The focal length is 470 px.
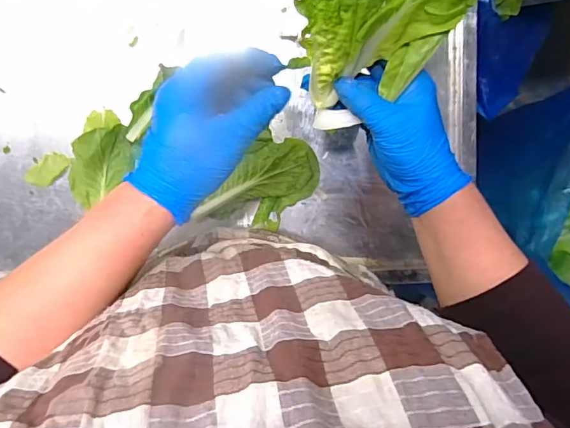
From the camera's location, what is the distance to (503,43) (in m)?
0.620

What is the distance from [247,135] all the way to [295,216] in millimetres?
276

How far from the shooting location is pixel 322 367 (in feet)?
0.777

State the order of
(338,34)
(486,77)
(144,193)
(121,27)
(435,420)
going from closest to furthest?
(435,420), (144,193), (338,34), (121,27), (486,77)

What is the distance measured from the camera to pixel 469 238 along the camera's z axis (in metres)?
0.382

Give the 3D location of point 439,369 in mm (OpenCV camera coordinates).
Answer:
(72, 73, 227)

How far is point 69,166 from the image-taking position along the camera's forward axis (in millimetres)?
588

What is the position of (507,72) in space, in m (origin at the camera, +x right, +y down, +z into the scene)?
(0.306, -0.197, 0.651)

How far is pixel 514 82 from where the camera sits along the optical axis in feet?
2.244

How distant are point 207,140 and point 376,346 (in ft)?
0.581

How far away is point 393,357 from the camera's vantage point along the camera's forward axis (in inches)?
9.15

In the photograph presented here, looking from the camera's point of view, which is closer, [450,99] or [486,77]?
[450,99]

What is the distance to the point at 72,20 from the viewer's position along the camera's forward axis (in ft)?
1.852

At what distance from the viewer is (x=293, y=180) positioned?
0.566 metres

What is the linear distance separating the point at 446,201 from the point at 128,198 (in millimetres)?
252

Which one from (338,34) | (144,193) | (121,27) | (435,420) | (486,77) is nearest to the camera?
(435,420)

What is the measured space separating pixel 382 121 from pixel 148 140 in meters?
0.179

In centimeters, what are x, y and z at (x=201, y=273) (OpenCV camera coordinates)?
(-6.2, 4.2, 34.1)

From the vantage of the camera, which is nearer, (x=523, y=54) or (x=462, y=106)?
(x=462, y=106)

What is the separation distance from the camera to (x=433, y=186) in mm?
383

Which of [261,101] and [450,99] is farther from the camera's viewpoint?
[450,99]

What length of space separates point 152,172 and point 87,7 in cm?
36.7

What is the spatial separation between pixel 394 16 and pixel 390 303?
21.0 centimetres
